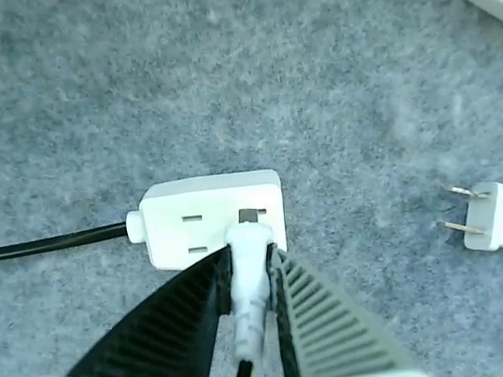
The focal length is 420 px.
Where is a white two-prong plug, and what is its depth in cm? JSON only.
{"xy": [248, 267], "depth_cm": 12.7}
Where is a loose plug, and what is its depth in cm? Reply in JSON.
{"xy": [493, 217], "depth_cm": 14.4}
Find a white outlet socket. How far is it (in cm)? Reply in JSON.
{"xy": [211, 221], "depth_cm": 13.9}
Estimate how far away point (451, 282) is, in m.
0.17
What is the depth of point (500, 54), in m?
0.13
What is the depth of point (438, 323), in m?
0.18
